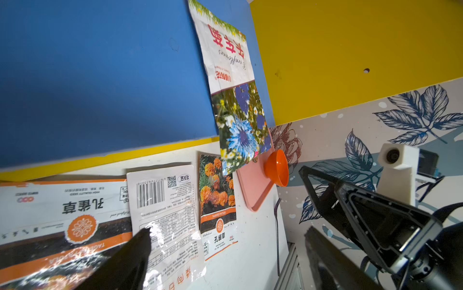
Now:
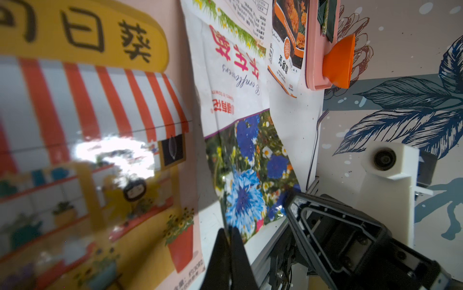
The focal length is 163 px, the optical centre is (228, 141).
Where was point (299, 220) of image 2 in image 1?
moved
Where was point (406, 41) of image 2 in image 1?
[319, 135]
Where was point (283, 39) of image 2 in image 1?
[215, 226]
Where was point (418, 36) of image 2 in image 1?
[325, 132]
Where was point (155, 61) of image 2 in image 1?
out of view
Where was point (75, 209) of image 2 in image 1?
out of view
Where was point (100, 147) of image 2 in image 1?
out of view
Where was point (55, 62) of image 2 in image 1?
out of view
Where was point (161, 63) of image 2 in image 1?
out of view
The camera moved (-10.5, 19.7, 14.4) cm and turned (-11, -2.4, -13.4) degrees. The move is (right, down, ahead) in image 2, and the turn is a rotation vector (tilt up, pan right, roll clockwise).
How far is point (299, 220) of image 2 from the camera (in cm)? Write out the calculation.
Same point in image 1: it moved, so can't triangulate
Estimated depth ≈ 13.7 cm
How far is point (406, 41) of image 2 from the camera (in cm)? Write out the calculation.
Same point in image 1: (319, 135)
Lens distortion: small, but non-square pixels can throw off triangulation
Estimated depth ≈ 43.2 cm
